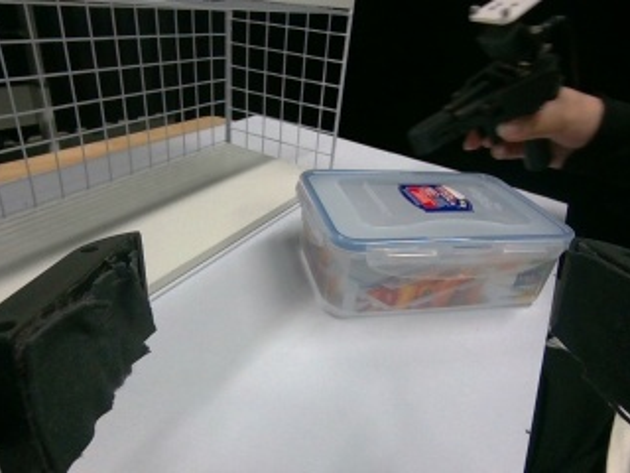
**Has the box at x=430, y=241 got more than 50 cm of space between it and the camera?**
no

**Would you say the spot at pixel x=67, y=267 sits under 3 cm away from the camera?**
no

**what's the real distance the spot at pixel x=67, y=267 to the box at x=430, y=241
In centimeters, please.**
Roughly 24.4 cm.

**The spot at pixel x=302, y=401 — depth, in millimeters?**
Its depth is about 242 mm.

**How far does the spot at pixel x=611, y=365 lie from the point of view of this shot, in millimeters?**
The camera is 77 mm from the spot at pixel x=611, y=365.

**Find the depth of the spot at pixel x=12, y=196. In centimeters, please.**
The spot at pixel x=12, y=196 sits about 38.8 cm away.

